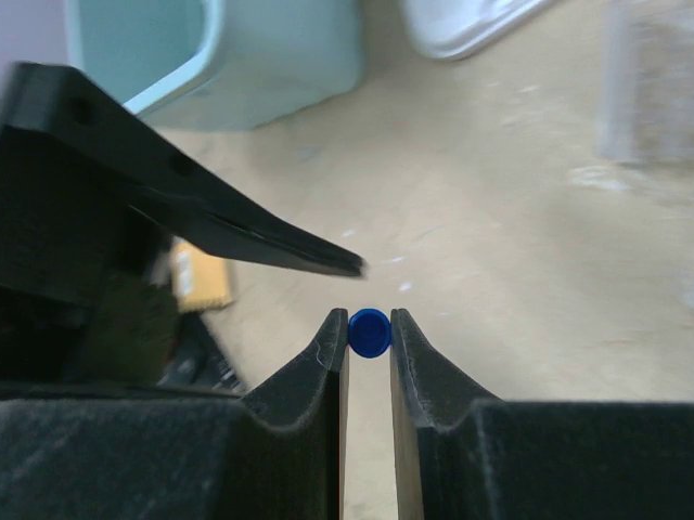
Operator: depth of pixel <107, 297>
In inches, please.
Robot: 6.6 inches
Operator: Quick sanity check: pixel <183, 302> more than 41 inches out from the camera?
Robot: no
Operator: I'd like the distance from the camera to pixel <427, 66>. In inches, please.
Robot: 13.1 inches
